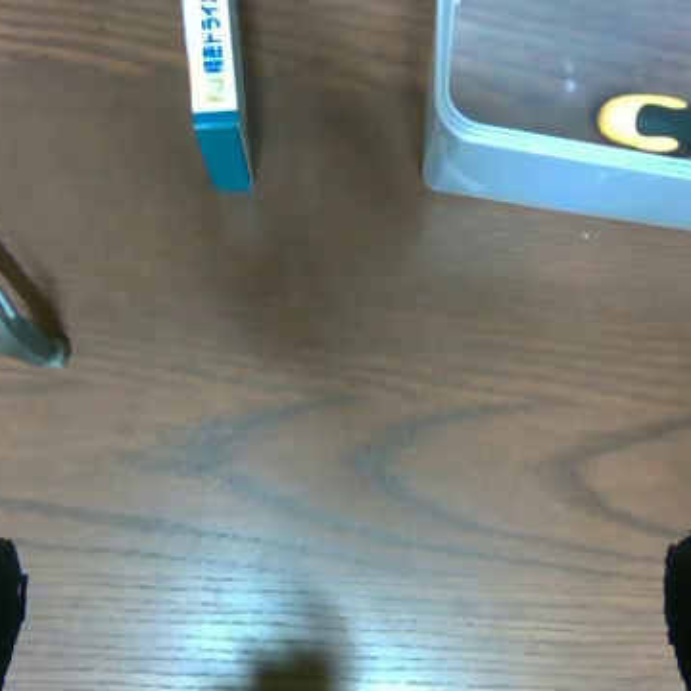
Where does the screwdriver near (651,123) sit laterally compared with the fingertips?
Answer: 16.3 cm right
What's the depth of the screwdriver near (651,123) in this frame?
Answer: About 34.7 cm
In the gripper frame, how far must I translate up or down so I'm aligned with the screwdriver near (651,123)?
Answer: 3.1 cm up
